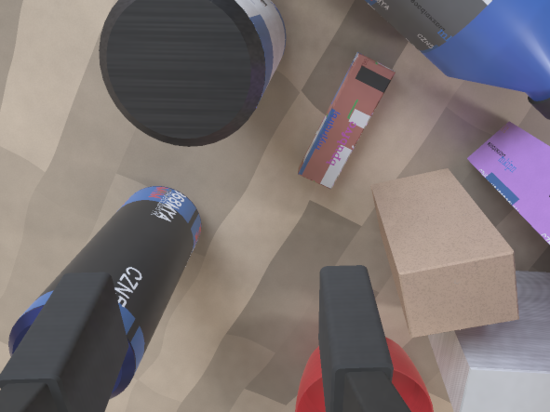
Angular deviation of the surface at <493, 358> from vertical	0°
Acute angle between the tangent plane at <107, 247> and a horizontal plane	90°
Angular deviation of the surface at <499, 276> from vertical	90°
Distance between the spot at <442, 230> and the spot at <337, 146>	8 cm
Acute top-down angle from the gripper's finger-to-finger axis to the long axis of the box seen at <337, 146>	64°
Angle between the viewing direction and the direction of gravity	25°
